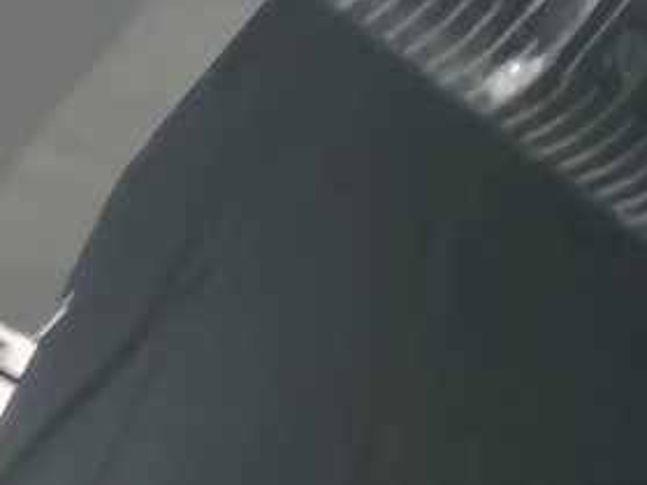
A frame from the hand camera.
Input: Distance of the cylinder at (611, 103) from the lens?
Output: Approx. 16.0 cm
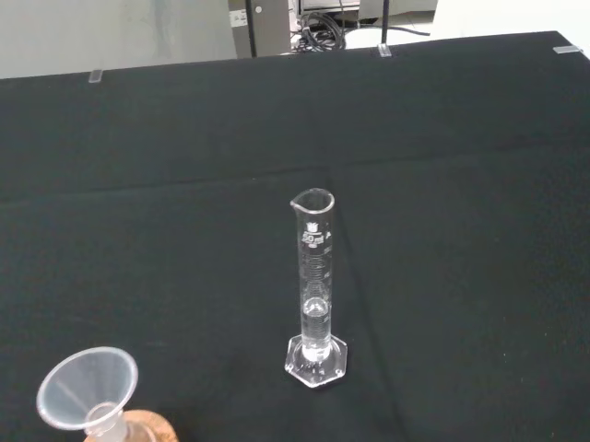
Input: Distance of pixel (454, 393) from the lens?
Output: Approx. 50.8 cm
